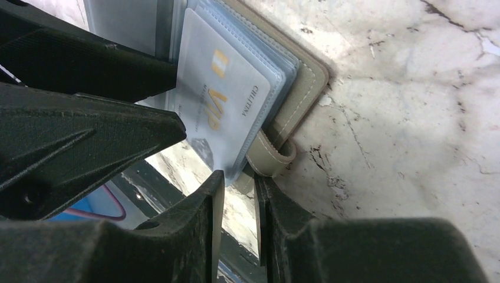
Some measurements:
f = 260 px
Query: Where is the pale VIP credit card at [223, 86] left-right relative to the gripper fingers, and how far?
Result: My estimate is 6 mm to the left.
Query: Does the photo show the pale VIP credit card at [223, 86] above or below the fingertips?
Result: In the photo, the pale VIP credit card at [223, 86] is above the fingertips.
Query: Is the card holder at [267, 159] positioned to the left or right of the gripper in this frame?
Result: Right, that's it.
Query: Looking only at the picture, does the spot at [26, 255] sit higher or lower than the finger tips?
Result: The spot at [26, 255] is lower in the picture.
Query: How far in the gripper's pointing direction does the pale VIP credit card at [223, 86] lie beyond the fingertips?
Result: Close to 13 mm.
